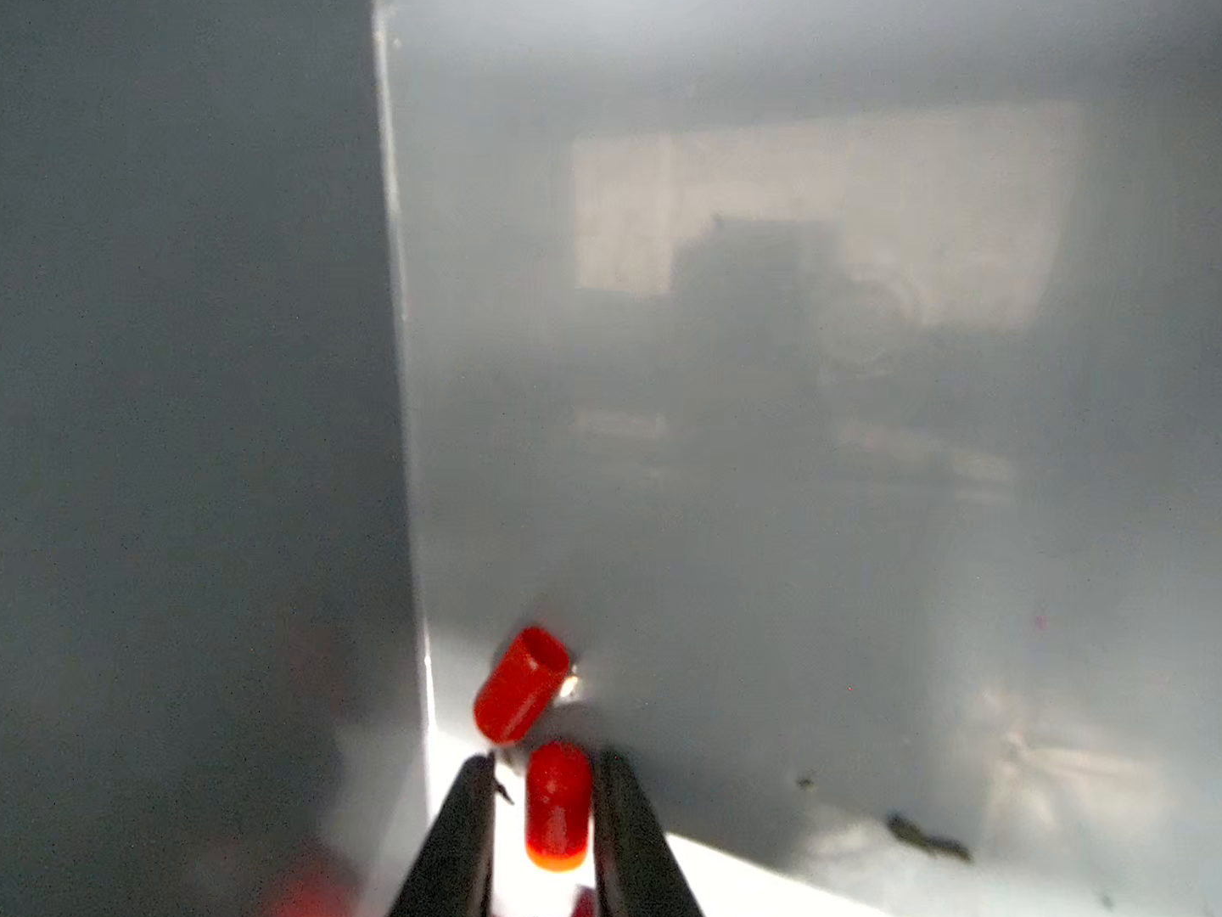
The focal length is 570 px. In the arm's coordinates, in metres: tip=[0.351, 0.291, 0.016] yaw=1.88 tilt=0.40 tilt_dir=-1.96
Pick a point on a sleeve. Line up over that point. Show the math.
Sleeve: at (557, 801)
Spot straight below the gripper: (553, 788)
Gap right in the picture ≈ 0.003 m
Gap up in the picture ≈ 0.001 m
Picture right, in the arm's axes = (cos(yaw), sin(yaw)) = (cos(1.88), sin(1.88)) = (-0.304, 0.953)
Picture up, in the arm's axes = (-sin(yaw), cos(yaw)) = (-0.953, -0.304)
Move = gap right × picture right + gap up × picture up = 0.003 × (-0.304, 0.953) + 0.001 × (-0.953, -0.304) = (-0.002, 0.003) m
Target = tip + move = (0.351, 0.291) + (-0.002, 0.003) = (0.349, 0.294) m
Length of the move = √((-0.002)² + 0.003²) = 0.004 m
Lined up already (within 0.02 m)? 0.004 < 0.02, so yes
